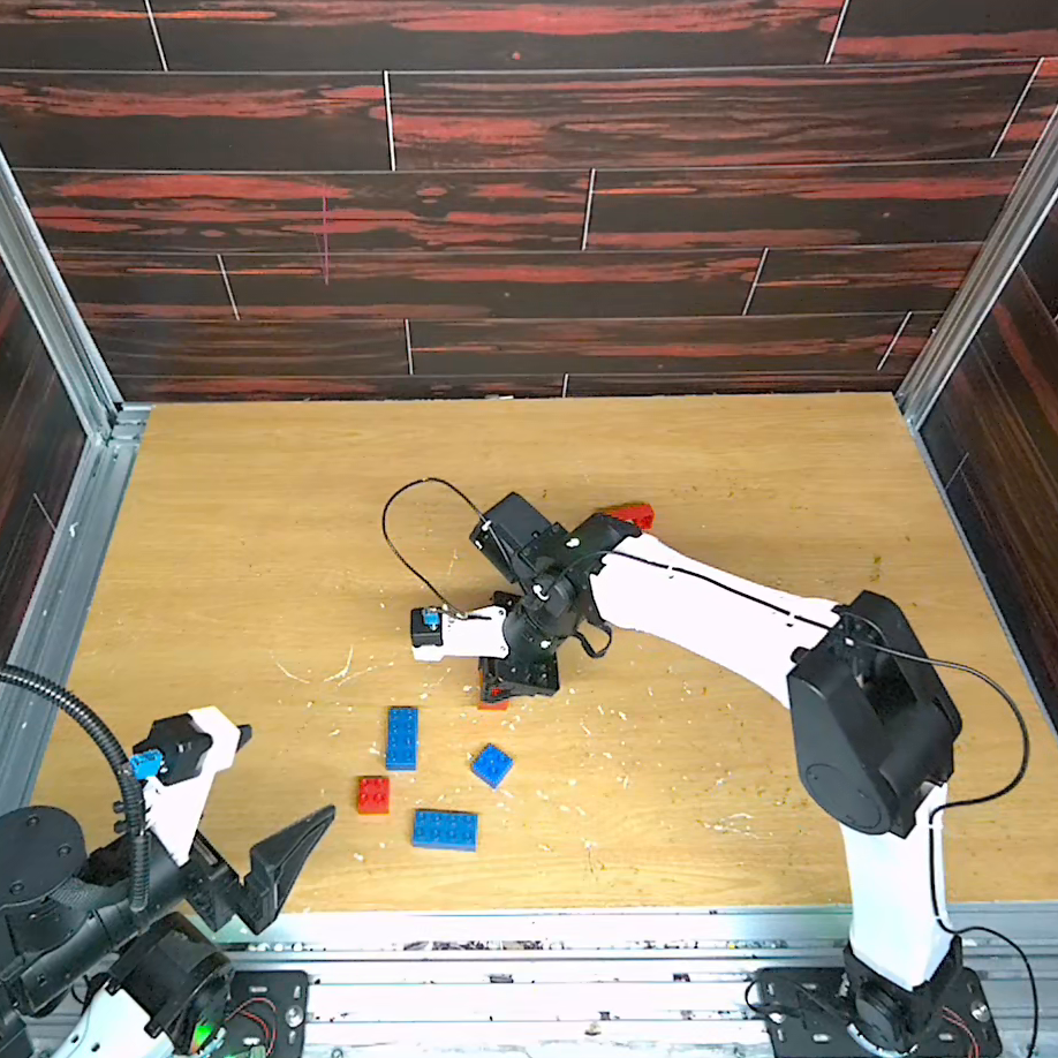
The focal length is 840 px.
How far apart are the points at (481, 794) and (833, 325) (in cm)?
77.7
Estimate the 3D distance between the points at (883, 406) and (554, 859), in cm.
82.0
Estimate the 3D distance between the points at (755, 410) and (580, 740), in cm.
58.2
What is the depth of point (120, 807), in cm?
50.4
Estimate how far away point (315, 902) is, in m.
0.819
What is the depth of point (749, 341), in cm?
117.2
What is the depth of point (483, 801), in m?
0.881
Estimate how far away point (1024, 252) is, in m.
1.023
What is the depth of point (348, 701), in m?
0.951
